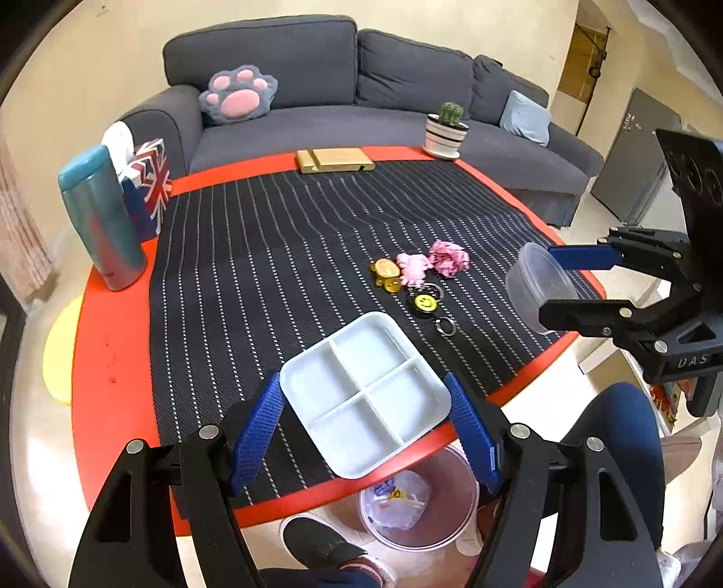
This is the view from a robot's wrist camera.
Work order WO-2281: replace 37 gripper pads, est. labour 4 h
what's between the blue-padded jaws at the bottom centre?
a white four-compartment tray
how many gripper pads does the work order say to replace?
The work order says to replace 37 gripper pads.
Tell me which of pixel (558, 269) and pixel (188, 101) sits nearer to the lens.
Pixel (558, 269)
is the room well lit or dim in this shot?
It's well lit, with the table and sofa clearly visible.
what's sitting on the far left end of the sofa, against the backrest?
a paw-shaped cushion
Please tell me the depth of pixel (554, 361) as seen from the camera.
0.246 m
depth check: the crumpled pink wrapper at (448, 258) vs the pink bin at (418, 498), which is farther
The pink bin
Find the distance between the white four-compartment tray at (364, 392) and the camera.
0.109 m
